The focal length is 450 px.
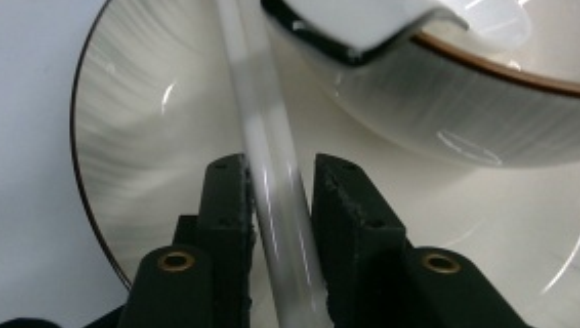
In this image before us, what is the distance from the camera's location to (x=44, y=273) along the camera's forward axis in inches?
4.87

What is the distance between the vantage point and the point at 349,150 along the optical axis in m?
0.146

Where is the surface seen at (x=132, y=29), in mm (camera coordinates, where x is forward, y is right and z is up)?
(137, -50, 43)

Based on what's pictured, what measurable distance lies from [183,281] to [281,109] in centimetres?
5.3

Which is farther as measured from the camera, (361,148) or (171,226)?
(361,148)

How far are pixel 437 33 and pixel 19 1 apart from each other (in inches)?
6.41

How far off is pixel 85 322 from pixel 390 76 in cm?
10.3

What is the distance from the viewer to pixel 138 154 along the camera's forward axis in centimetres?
12.8

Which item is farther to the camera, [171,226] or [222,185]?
[171,226]

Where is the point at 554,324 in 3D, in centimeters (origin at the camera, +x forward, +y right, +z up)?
(12.3, 6.8, -4.2)

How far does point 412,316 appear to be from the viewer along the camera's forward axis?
2.61 inches

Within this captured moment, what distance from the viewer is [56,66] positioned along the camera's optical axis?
155 millimetres

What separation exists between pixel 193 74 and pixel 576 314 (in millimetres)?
130

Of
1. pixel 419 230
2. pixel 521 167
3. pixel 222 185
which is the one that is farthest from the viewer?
pixel 419 230

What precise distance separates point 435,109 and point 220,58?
88mm

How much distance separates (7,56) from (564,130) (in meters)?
0.172

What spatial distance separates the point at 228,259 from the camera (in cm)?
7.3

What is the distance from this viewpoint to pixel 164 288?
0.200ft

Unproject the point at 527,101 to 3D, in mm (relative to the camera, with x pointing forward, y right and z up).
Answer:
(80, 40, 11)

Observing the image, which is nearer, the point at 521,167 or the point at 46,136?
the point at 521,167

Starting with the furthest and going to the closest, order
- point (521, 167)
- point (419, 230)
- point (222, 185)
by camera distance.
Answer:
point (419, 230), point (521, 167), point (222, 185)

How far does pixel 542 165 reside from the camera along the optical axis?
0.108 metres

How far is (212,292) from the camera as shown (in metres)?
0.062
